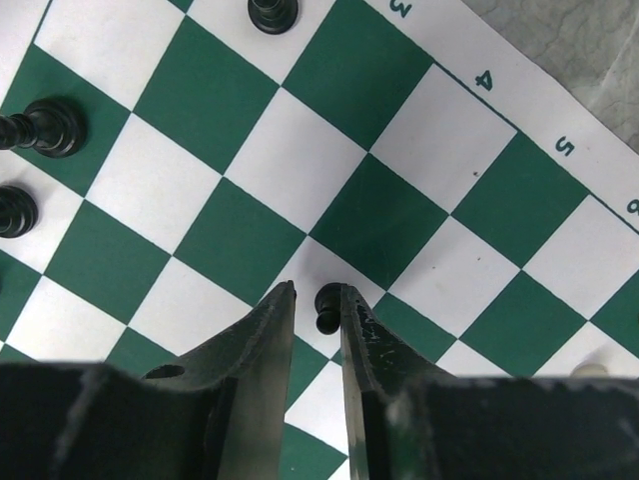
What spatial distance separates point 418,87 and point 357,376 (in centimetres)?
10.5

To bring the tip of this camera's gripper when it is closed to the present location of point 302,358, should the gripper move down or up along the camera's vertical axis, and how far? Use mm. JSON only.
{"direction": "down", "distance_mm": 30}

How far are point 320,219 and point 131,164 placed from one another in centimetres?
7.0

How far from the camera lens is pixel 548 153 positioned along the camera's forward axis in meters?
0.148

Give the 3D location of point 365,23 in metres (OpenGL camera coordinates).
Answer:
(0.015, 0.070, -0.138)

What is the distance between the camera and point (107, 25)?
0.141m

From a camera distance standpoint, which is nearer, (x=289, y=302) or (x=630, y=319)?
(x=289, y=302)

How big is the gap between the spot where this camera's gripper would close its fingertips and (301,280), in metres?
0.018

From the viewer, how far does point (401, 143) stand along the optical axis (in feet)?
0.488

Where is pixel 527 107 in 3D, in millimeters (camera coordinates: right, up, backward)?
(71, 45, -143)

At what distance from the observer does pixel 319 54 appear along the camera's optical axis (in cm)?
14.1

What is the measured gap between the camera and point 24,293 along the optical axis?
17.2 centimetres

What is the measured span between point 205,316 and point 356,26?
0.119 meters

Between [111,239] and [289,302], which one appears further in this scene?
[111,239]

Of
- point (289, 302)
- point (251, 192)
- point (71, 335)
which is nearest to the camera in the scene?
point (289, 302)

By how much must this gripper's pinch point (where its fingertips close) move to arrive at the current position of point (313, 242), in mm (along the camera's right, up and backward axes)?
(-2, 17, -12)

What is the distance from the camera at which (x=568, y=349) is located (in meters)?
0.171

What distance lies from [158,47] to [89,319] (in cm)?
10.7

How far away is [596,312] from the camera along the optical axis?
165 mm

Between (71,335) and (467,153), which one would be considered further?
(71,335)

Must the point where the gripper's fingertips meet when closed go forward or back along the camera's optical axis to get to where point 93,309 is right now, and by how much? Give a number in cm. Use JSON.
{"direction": "forward", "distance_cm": 2.4}

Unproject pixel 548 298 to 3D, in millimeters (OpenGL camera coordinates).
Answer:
(90, -23, -164)

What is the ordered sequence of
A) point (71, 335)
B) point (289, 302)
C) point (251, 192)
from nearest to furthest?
point (289, 302), point (251, 192), point (71, 335)

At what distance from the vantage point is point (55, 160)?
0.155 meters

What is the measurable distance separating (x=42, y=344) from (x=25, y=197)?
0.063 metres

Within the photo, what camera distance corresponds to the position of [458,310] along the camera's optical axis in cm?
16.7

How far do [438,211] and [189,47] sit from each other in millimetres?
102
